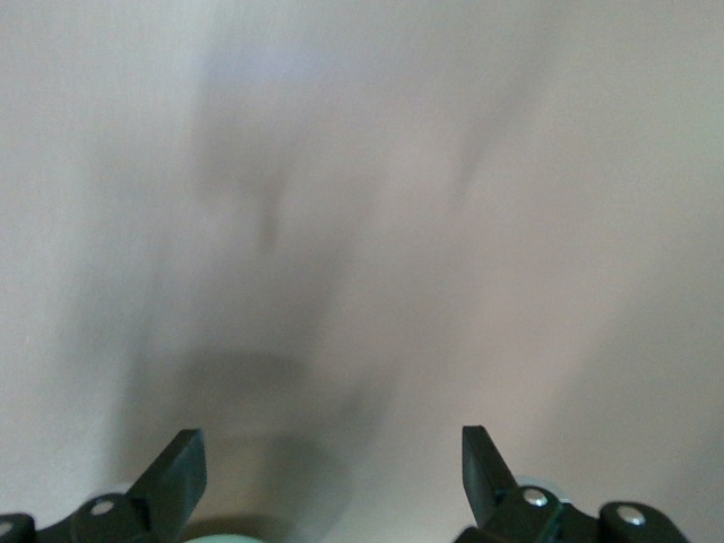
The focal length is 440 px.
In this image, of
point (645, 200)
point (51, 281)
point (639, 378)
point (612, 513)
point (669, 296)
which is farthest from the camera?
point (639, 378)

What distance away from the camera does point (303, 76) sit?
0.630 feet

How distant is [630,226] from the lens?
278 millimetres

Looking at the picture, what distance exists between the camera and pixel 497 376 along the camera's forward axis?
29.9 centimetres

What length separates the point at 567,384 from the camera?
32.0 centimetres

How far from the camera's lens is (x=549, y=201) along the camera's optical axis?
0.834 feet

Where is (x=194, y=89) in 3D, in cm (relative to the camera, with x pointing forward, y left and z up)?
(18.3, 7.2, 7.7)

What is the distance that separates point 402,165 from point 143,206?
0.124 meters

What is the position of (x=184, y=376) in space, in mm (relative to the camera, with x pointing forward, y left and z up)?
(236, 97, -56)

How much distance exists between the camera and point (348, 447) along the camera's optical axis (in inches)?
11.37

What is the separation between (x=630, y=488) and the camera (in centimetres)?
39.2

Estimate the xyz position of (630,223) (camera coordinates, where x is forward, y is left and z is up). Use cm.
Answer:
(27.7, -16.9, 3.2)

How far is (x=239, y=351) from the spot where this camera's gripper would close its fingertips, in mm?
96

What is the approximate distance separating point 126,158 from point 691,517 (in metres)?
0.581

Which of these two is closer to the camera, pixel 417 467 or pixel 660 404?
pixel 417 467

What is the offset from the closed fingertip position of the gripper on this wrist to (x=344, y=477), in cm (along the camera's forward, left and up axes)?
(13.5, 0.3, -8.1)

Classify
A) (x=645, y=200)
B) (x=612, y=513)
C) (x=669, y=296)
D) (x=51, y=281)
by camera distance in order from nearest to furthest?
(x=612, y=513), (x=51, y=281), (x=645, y=200), (x=669, y=296)

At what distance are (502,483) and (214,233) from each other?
16.2 centimetres

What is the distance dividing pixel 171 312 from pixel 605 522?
0.650ft

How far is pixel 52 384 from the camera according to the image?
217mm

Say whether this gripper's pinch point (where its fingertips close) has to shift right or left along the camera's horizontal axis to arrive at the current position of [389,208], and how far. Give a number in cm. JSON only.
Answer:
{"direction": "right", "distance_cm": 2.4}

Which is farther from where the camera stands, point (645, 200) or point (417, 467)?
point (417, 467)

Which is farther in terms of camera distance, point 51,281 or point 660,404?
point 660,404

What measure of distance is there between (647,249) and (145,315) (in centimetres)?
30.9

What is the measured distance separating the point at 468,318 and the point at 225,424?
15.9cm

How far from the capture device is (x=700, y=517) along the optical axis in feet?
1.458

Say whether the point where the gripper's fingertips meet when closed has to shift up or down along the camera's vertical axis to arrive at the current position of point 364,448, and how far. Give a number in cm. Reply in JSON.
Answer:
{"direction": "down", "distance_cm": 5.8}
